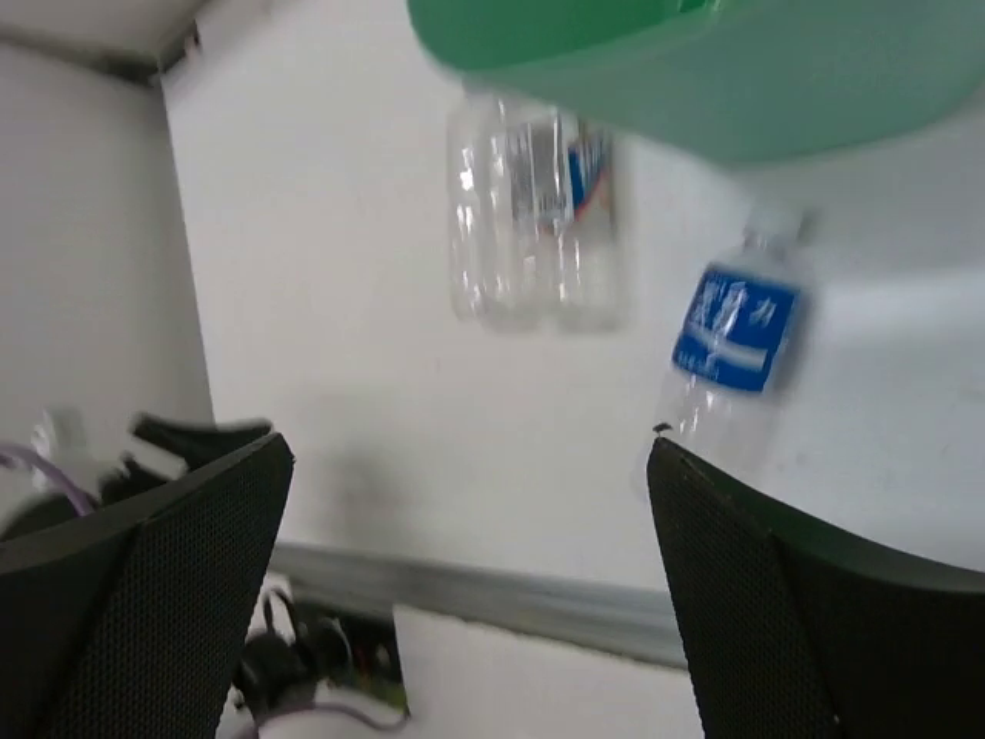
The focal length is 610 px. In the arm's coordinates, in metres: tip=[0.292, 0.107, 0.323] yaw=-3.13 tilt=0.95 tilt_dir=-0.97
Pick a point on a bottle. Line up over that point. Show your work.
Bottle: at (713, 347)
Spot straight below the gripper: (757, 356)
Error right in the picture ≈ -0.024 m
Error up in the picture ≈ 0.004 m
Picture right, in the arm's axes = (cos(yaw), sin(yaw)) = (cos(-3.13), sin(-3.13)) = (-1.000, -0.012)
Picture up, in the arm's axes = (-sin(yaw), cos(yaw)) = (0.012, -1.000)
Move = error right * picture right + error up * picture up = -0.024 * (-1.000, -0.012) + 0.004 * (0.012, -1.000) = (0.024, -0.004) m
Goal = tip + move = (0.292, 0.107) + (0.024, -0.004) = (0.316, 0.103) m
Distance to move = sqrt(0.024^2 + (-0.004)^2) = 0.024 m
Already lined up (within 0.02 m)? 0.024 >= 0.02, so no
